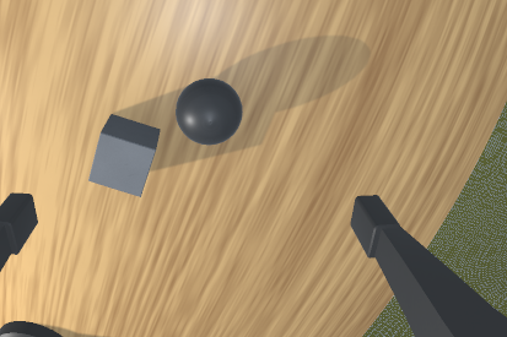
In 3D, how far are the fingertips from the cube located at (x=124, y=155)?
~12.8 centimetres
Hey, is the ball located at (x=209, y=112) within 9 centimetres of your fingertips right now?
No
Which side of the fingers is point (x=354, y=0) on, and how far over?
Right by 10.4 centimetres
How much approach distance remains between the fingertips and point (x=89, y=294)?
~15.4 centimetres
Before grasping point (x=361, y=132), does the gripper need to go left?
No
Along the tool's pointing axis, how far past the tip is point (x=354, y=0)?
~15.4 centimetres
